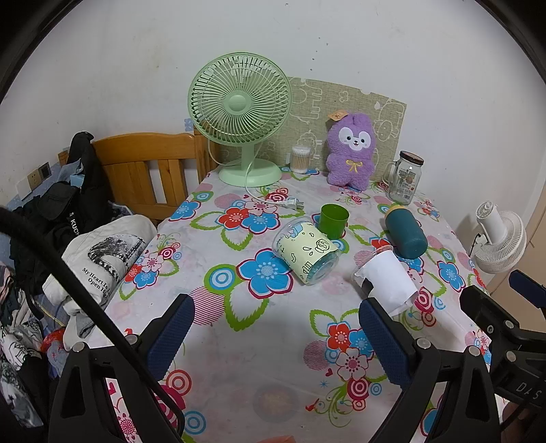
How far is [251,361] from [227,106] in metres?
0.427

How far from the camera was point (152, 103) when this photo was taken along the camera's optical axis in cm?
51.5

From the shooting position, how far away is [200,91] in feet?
1.098

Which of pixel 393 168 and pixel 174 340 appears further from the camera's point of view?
pixel 393 168

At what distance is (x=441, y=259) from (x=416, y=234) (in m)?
0.116

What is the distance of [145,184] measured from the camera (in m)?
0.695

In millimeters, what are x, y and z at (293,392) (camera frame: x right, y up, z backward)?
(19, -164, -178)

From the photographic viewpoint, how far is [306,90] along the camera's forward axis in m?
0.486

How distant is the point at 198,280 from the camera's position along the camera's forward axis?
0.286m

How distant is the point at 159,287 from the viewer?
26.9 cm

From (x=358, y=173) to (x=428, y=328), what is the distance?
0.420 meters

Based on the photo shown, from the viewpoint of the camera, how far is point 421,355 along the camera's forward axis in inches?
2.24

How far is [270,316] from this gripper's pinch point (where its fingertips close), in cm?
13.8

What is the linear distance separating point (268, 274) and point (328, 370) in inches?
6.31

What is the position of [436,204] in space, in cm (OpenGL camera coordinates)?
(63.3, 13.0, -63.6)

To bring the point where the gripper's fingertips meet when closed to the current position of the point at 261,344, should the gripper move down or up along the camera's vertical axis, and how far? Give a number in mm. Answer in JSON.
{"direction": "down", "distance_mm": 89}

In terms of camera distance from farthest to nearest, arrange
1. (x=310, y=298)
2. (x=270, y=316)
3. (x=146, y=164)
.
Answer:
(x=146, y=164) → (x=310, y=298) → (x=270, y=316)

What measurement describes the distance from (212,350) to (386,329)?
0.655 feet

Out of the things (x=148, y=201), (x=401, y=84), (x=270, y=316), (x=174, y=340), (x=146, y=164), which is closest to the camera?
(x=174, y=340)

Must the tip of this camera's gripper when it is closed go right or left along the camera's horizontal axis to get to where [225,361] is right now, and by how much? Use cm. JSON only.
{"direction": "left", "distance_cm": 5.6}

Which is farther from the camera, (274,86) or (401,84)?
(401,84)

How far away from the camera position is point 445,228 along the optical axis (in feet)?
1.465

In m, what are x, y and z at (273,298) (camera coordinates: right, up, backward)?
(-0.002, -0.081, -0.274)

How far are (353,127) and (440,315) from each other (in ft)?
1.624

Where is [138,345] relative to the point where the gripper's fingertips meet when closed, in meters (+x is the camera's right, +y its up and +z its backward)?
(-0.052, -0.007, 0.070)

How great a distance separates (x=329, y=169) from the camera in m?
0.551

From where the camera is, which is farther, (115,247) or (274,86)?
(115,247)
